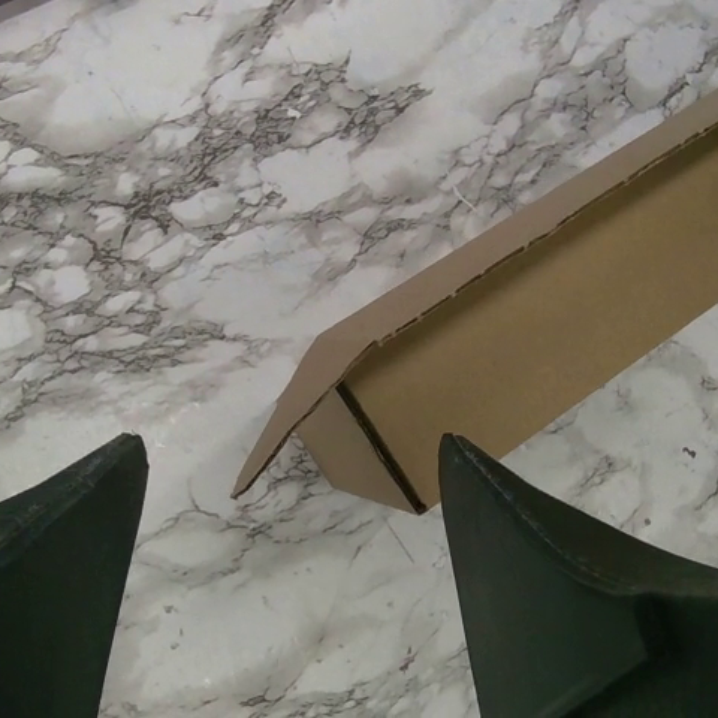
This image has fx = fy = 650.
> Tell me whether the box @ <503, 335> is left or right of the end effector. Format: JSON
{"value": "right"}
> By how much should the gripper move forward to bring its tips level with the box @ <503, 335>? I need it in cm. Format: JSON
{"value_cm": 6.0}
